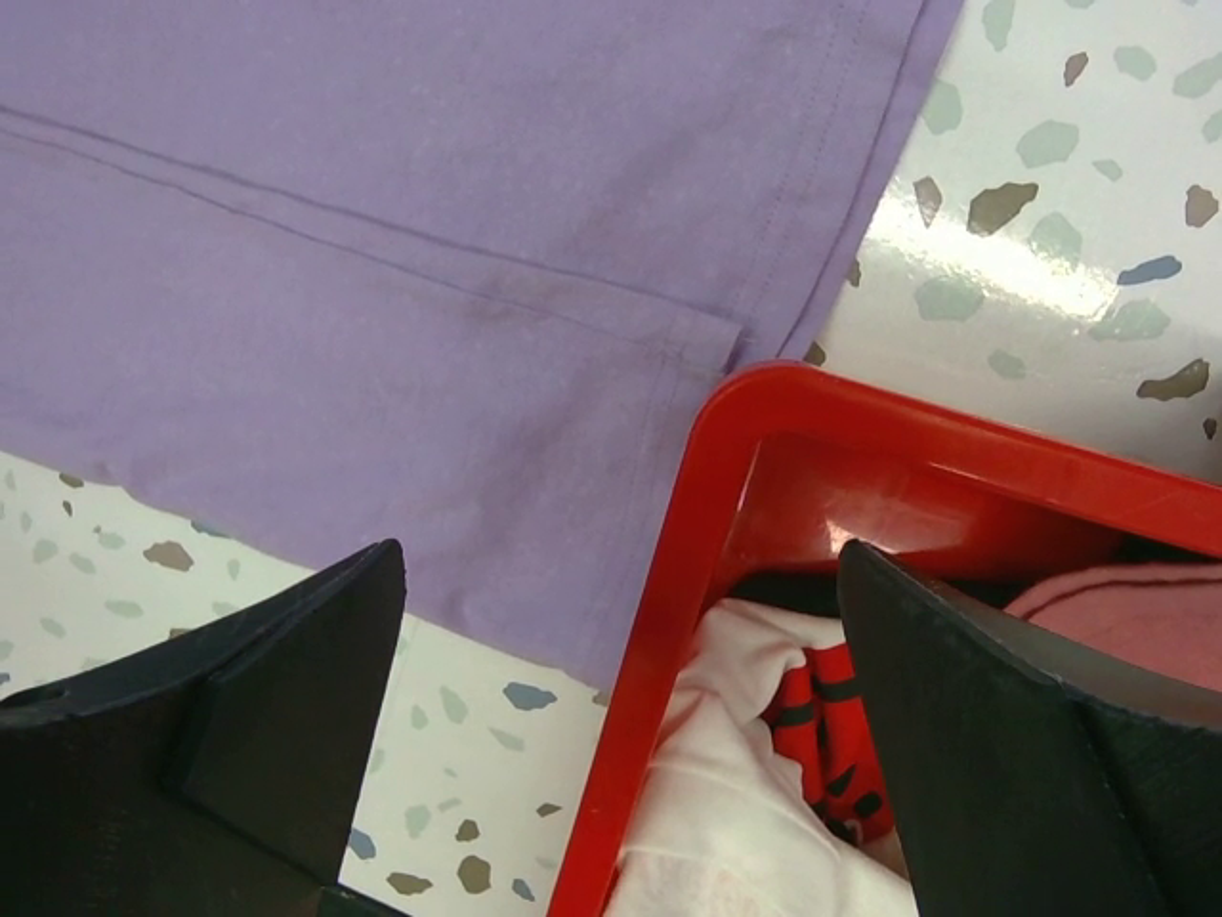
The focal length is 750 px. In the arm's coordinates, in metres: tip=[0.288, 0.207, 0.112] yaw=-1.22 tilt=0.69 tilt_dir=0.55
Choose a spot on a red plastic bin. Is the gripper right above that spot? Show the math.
Red plastic bin: pixel (808, 459)
Spot straight below the gripper: (672, 466)
Error right in the image ≈ 0.043 m
Error up in the image ≈ 0.004 m
Image right, in the arm's axes = (cos(yaw), sin(yaw)) = (cos(-1.22), sin(-1.22)) = (0.344, -0.939)
Image up, in the arm's axes = (-sin(yaw), cos(yaw)) = (0.939, 0.344)
Move = error right × image right + error up × image up = 0.043 × (0.344, -0.939) + 0.004 × (0.939, 0.344) = (0.019, -0.039) m
New position = tip + move = (0.288, 0.207) + (0.019, -0.039) = (0.307, 0.168) m
Length of the move = √(0.019² + (-0.039)²) = 0.043 m
Lined up (within 0.02 m)? 0.043 ≥ 0.02, so no
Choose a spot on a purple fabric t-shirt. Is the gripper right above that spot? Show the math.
Purple fabric t-shirt: pixel (363, 272)
Spot straight below the gripper: (672, 466)
Error right in the image ≈ -0.103 m
Error up in the image ≈ 0.062 m
Image right, in the arm's axes = (cos(yaw), sin(yaw)) = (cos(-1.22), sin(-1.22)) = (0.344, -0.939)
Image up, in the arm's axes = (-sin(yaw), cos(yaw)) = (0.939, 0.344)
Move = error right × image right + error up × image up = -0.103 × (0.344, -0.939) + 0.062 × (0.939, 0.344) = (0.023, 0.118) m
New position = tip + move = (0.288, 0.207) + (0.023, 0.118) = (0.311, 0.325) m
Length of the move = √(0.023² + 0.118²) = 0.120 m
Lined up (within 0.02 m)? 0.120 ≥ 0.02, so no
